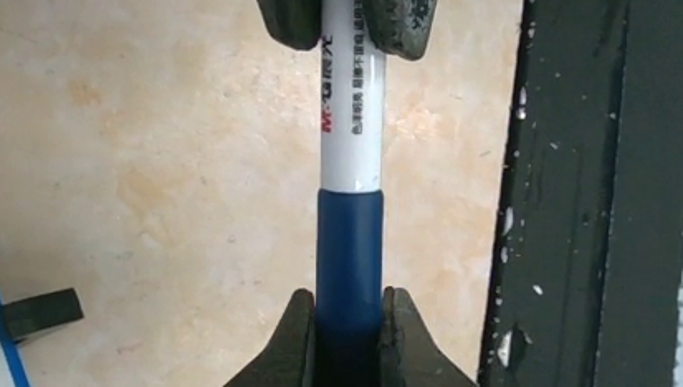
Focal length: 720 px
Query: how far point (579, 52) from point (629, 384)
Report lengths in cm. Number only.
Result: 18.5
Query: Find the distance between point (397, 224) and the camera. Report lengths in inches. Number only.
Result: 13.9
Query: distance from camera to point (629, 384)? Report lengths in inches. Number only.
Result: 15.0
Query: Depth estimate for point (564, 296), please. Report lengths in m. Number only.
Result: 0.378
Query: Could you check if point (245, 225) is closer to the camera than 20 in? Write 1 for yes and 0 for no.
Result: 1
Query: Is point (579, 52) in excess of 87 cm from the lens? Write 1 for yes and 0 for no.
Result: 0
